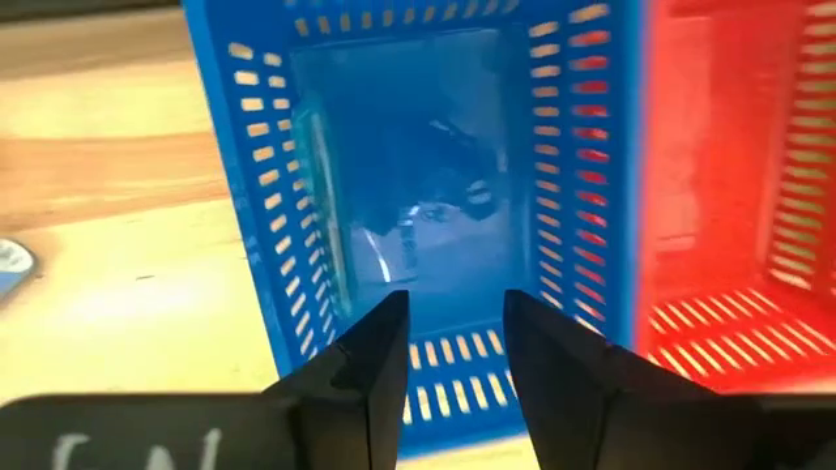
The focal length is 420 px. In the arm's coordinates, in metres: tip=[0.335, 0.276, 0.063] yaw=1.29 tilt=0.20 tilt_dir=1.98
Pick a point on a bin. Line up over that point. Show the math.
Bin: at (418, 197)
Going straight down, the gripper lands at: (421, 247)
Offset right in the picture ~ -0.001 m
Offset up in the picture ~ 0.021 m
Picture right, in the arm's axes = (cos(yaw), sin(yaw)) = (cos(1.29), sin(1.29)) = (0.277, 0.961)
Picture up, in the arm's axes = (-sin(yaw), cos(yaw)) = (-0.961, 0.277)
Move = offset right * picture right + offset up * picture up = -0.001 * (0.277, 0.961) + 0.021 * (-0.961, 0.277) = (-0.020, 0.005) m
Target = tip + move = (0.335, 0.276) + (-0.020, 0.005) = (0.315, 0.281) m
Length of the move = sqrt((-0.020)**2 + 0.005**2) = 0.021 m
Lined up already (within 0.02 m)? 0.021 >= 0.02, so no
